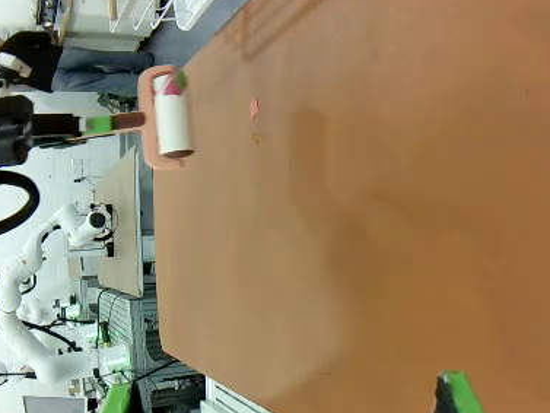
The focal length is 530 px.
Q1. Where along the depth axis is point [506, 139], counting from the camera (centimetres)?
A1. Approx. 37 cm.

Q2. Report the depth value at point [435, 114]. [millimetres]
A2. Approx. 442 mm.

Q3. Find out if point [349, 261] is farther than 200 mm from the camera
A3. Yes.

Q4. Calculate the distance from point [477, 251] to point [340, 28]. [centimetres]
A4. Approx. 32 cm.

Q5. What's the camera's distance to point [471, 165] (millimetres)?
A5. Approx. 402 mm.

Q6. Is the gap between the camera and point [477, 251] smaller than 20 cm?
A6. No.

